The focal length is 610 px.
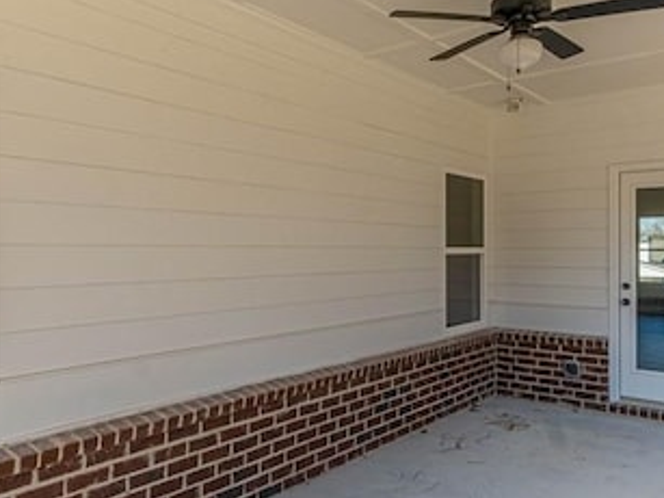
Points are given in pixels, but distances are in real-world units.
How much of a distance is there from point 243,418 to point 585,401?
3567mm

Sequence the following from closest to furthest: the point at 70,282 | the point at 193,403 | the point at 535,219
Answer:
the point at 70,282 → the point at 193,403 → the point at 535,219

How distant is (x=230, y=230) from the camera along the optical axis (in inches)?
142

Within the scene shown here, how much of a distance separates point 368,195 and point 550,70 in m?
1.79

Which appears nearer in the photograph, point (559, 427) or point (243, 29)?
point (243, 29)

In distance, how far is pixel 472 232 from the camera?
6067 millimetres

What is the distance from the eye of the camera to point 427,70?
16.2 feet

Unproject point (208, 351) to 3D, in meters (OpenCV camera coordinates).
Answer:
(-0.70, 0.59, 3.50)

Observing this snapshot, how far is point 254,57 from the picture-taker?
12.4 ft

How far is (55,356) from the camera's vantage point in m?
2.80

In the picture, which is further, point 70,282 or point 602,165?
point 602,165

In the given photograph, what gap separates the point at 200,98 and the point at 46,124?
901 millimetres

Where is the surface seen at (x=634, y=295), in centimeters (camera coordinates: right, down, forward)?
(277, 43, 552)

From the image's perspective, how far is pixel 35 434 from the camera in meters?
2.73

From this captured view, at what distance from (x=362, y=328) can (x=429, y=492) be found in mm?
1333

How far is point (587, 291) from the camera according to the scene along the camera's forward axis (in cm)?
570

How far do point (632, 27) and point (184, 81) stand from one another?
9.31 ft

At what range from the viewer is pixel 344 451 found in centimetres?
427

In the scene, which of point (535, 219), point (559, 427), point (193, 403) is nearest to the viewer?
point (193, 403)

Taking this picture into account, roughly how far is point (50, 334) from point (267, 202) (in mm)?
1514

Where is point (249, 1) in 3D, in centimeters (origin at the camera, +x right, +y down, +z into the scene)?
(-47, -143, 359)

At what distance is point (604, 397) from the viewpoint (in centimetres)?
554

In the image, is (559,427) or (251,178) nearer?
(251,178)
